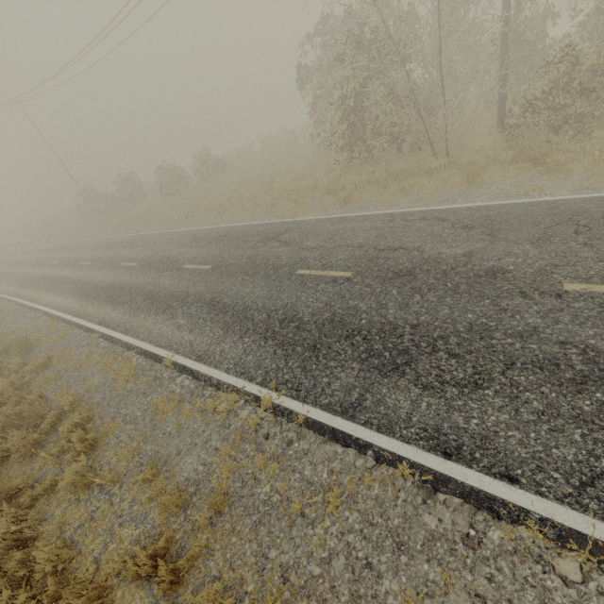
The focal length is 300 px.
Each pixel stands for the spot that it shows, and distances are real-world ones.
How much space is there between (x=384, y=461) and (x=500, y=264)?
4521mm

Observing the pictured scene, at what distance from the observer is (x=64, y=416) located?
764 cm

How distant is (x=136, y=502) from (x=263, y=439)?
2368 mm

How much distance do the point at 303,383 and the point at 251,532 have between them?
2308 mm

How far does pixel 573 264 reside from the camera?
5434 millimetres

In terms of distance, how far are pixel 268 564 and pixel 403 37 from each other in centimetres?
1405

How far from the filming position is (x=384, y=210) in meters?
10.1

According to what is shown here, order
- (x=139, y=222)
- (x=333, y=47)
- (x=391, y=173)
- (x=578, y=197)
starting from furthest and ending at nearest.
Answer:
(x=139, y=222), (x=333, y=47), (x=391, y=173), (x=578, y=197)

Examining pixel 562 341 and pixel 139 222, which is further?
pixel 139 222

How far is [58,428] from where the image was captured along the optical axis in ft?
22.2

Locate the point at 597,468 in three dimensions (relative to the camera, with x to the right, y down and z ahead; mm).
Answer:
(3203, 1803, 3270)

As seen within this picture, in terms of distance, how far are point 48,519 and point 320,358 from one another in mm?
5769

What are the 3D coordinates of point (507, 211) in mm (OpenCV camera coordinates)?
(5135, -2255, 7555)

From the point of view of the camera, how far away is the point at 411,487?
387cm

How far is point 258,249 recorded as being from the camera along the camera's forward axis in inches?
431

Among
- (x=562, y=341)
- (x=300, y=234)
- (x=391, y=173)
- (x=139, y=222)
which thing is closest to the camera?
(x=562, y=341)

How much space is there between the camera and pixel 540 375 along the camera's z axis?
4.18 metres

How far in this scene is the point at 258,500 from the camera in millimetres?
4430

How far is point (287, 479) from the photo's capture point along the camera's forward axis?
4.47 meters

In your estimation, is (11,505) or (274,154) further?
(274,154)

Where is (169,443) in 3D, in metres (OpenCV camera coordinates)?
(-2.56, 2.72, 5.82)

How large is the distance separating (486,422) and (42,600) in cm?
658

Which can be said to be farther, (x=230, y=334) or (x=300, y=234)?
(x=300, y=234)
